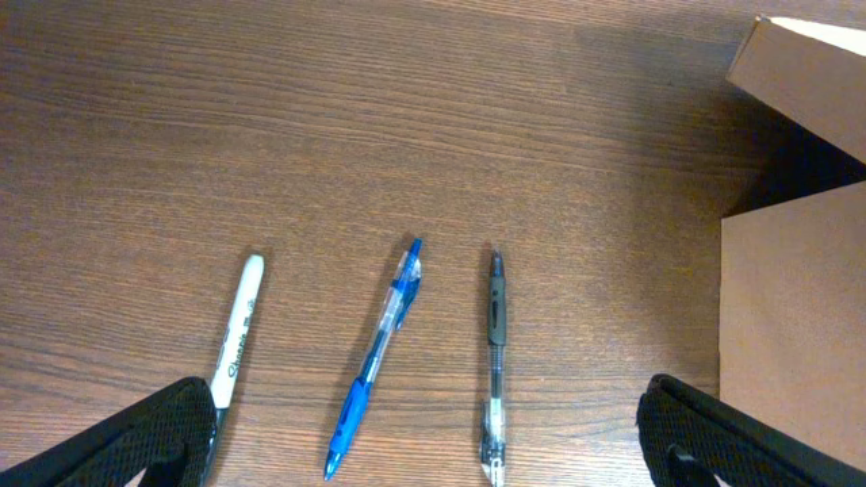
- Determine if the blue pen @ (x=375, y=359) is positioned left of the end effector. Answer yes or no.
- Yes.
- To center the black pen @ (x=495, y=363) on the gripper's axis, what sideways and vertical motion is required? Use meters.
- The alignment correction needed for the black pen @ (x=495, y=363) in the end effector's frame is 0.037 m to the right and 0.107 m down.
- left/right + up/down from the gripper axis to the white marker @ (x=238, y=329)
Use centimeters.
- It's 11.0 cm to the left and 7.9 cm down.
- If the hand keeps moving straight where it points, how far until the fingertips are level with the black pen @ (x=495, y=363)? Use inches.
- Around 5.3 in to go.
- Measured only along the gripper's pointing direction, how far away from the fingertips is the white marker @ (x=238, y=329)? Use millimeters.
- 130 mm forward.
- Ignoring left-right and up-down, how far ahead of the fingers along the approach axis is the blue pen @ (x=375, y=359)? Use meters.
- 0.128 m more.
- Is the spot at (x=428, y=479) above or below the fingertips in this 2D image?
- In the 2D image, the spot at (x=428, y=479) is below the fingertips.
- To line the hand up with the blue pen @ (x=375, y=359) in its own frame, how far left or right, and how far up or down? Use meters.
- In the gripper's own frame, pointing the fingers straight at the blue pen @ (x=375, y=359) calls for a shift of 0.034 m to the left and 0.099 m down.
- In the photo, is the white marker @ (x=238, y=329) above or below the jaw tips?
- In the photo, the white marker @ (x=238, y=329) is above the jaw tips.
